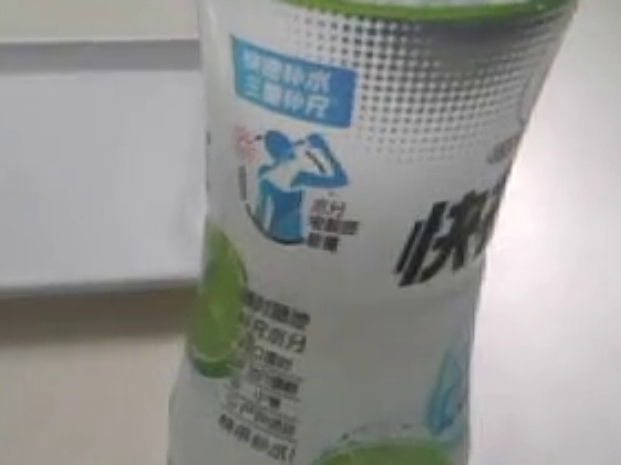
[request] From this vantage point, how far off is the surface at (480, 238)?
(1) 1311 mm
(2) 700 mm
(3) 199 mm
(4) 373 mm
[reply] 3
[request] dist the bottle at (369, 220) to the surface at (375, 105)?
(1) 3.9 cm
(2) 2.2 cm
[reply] 2
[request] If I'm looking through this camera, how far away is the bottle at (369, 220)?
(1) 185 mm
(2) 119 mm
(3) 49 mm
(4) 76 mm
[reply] 1
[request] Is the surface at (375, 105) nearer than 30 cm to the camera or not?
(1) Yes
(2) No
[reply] 1
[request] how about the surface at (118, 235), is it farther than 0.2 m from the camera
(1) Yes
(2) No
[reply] 1
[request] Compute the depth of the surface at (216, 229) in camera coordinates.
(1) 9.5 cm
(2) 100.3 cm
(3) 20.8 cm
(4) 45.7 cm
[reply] 3
